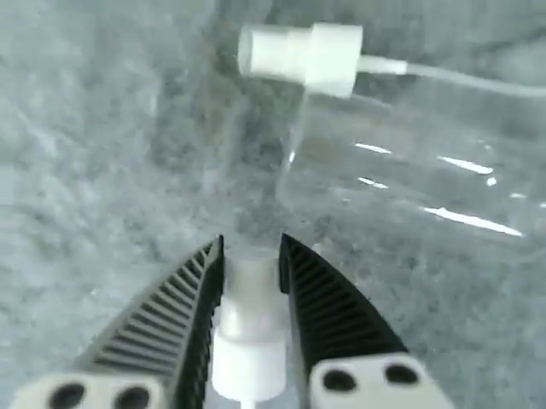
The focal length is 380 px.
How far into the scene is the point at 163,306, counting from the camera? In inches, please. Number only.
4
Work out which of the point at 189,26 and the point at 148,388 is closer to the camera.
point at 148,388
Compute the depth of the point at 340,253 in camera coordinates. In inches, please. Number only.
6
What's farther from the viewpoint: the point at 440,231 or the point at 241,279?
point at 440,231
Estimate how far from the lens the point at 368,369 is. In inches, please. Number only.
3
